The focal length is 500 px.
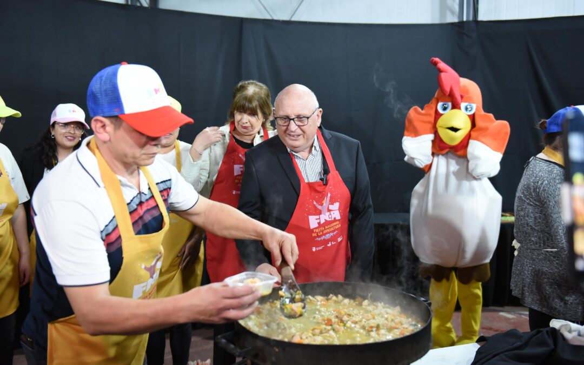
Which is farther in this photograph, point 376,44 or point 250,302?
point 376,44

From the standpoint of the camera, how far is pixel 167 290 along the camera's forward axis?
3.10m

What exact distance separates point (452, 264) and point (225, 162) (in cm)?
174

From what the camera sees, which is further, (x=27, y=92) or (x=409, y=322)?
(x=27, y=92)

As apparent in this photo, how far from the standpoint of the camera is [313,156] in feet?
9.44

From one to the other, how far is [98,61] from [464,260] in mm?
3546

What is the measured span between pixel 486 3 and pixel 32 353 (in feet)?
19.9

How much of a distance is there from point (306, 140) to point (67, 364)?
5.29 ft

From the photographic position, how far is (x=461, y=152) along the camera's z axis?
338 cm

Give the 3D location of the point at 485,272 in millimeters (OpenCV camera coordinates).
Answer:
(1389, 643, 3557)

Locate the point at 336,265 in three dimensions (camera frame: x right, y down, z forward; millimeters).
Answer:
(255, 482, 2871)

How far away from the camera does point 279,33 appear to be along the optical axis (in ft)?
17.2

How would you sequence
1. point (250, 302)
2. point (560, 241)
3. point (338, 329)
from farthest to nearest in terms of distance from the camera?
point (560, 241) > point (338, 329) > point (250, 302)

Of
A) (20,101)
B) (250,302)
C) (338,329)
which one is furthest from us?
(20,101)

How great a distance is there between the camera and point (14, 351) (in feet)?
14.3

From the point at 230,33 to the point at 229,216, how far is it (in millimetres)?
3409

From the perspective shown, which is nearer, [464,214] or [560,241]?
[560,241]

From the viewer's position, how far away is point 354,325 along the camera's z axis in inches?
84.8

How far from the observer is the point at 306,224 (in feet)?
8.96

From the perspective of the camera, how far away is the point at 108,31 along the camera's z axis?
14.8 feet

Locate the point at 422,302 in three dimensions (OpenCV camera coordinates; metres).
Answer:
(0.57, 0.52, 2.18)

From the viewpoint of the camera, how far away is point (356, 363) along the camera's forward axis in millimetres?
1627

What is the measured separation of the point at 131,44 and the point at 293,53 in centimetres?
167
